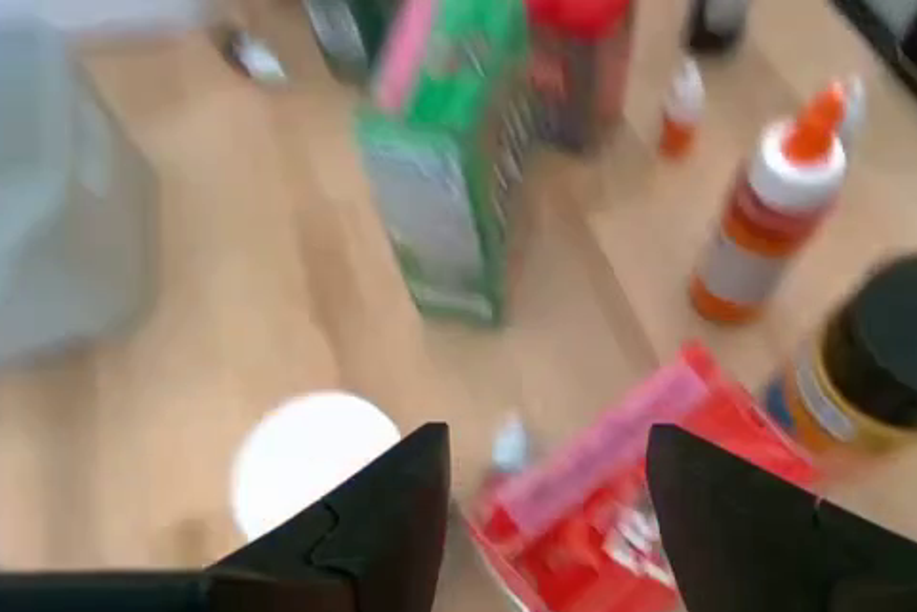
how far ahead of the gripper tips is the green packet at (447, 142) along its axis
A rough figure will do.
0.09m.

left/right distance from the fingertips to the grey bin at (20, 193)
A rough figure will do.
Left: 0.27m.

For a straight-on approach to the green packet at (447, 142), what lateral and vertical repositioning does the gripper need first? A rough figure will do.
Left: 0.03m / up: 0.05m.

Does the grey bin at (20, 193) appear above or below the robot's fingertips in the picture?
Above.

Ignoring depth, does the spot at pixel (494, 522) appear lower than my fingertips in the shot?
Yes.

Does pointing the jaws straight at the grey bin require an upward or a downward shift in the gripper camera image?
Up.

